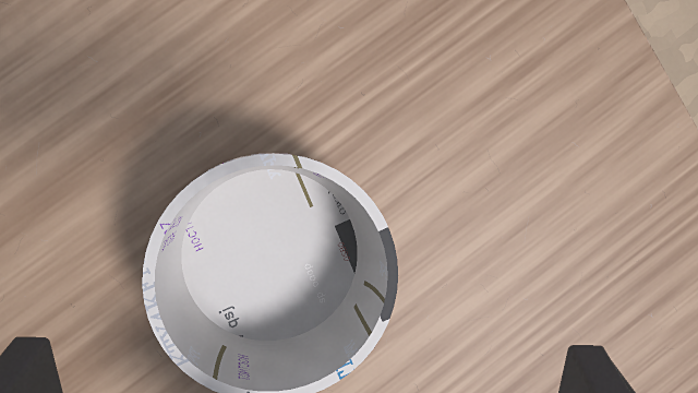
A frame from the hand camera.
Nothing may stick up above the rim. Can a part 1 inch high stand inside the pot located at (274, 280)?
yes

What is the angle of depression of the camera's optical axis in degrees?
about 79°

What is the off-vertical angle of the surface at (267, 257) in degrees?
about 90°

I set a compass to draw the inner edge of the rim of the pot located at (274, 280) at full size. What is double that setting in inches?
about 4 inches

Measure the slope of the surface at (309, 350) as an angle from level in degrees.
about 82°

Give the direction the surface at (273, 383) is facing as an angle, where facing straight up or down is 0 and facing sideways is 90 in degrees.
about 89°

